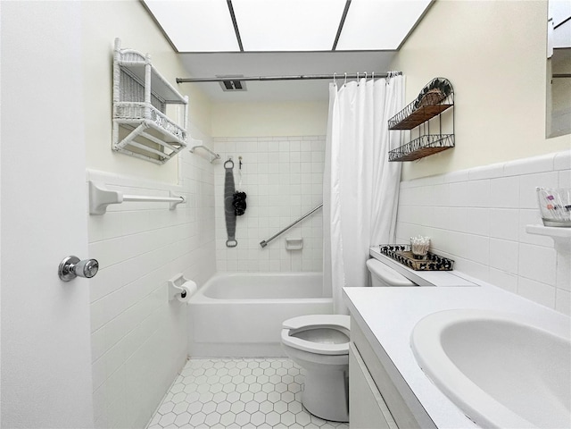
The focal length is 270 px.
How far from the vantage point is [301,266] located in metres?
2.84

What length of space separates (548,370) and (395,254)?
0.94 metres

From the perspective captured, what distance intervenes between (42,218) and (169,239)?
1.14 meters

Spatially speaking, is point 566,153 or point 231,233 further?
point 231,233

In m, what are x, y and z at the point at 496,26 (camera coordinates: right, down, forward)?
(0.80, -0.71, 1.04)

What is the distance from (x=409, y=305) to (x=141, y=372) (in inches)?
52.7

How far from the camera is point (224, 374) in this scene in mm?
1825

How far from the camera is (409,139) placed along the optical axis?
1.83 metres

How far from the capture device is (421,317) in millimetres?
723

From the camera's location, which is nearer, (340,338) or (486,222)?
(486,222)

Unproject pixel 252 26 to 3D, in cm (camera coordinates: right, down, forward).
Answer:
(-20, -110, 159)

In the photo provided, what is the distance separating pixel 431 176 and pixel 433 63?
0.62 metres

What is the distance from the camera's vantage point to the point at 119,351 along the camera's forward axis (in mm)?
1189

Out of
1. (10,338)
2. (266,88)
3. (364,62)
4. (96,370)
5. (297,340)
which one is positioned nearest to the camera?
(10,338)

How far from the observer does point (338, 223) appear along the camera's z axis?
1898 millimetres

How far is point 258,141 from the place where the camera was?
2.82 m

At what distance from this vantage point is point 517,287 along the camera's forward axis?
2.97 ft

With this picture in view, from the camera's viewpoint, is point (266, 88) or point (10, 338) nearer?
point (10, 338)

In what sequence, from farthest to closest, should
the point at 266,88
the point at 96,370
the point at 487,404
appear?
the point at 266,88 → the point at 96,370 → the point at 487,404

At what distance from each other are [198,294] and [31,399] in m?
1.63

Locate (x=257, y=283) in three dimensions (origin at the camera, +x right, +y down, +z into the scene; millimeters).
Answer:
(-282, 694, 2734)

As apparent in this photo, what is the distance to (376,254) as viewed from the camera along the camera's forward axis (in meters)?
1.78

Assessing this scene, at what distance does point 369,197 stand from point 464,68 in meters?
0.88
